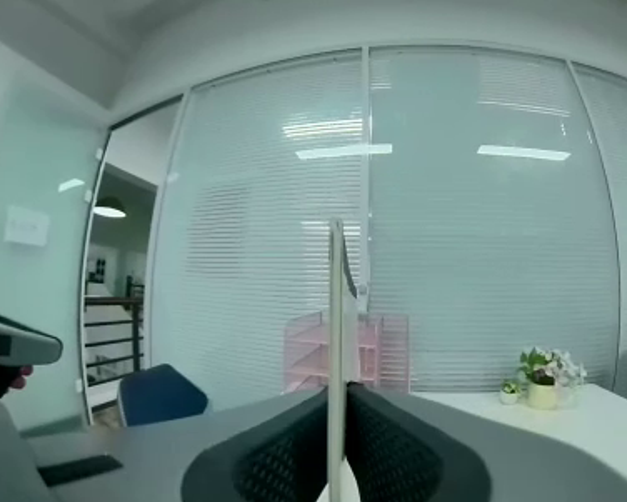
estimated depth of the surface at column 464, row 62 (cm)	94.5
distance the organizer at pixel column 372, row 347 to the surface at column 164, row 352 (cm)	111.8
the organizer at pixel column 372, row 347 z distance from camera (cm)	53.9
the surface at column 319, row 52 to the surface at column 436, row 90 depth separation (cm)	20.7
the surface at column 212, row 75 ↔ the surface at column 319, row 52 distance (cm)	70.5
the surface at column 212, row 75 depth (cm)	138.5
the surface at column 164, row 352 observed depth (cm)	115.0
